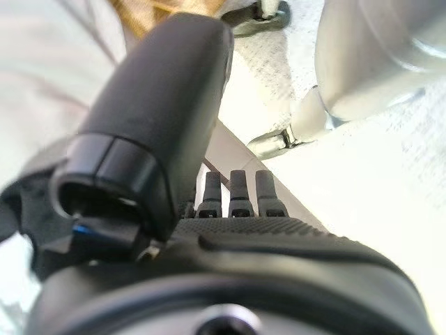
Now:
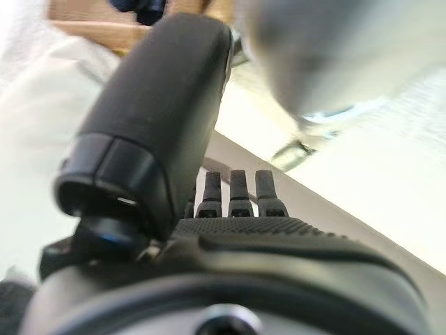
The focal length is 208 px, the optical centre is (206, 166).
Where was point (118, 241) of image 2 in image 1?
on the gripper
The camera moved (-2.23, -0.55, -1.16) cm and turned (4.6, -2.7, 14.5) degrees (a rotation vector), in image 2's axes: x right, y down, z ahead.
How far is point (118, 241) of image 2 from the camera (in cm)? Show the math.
Match in image 1: it moves with the camera, so can't triangulate
Depth by eye ≈ 5.1 cm
